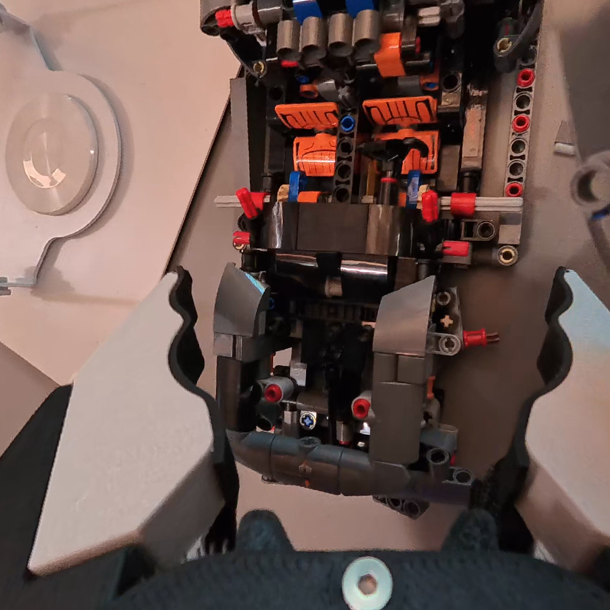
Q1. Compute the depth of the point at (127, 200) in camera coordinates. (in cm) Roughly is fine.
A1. The camera is 22 cm from the point at (127, 200).

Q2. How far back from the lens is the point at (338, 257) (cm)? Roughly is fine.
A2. About 13 cm.

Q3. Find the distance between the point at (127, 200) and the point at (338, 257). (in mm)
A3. Best guess: 139 mm.

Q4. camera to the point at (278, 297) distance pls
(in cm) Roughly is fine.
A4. Its depth is about 15 cm.

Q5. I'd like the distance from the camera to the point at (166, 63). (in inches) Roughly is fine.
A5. It's roughly 8 in from the lens.

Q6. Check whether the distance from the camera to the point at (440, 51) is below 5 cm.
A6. no

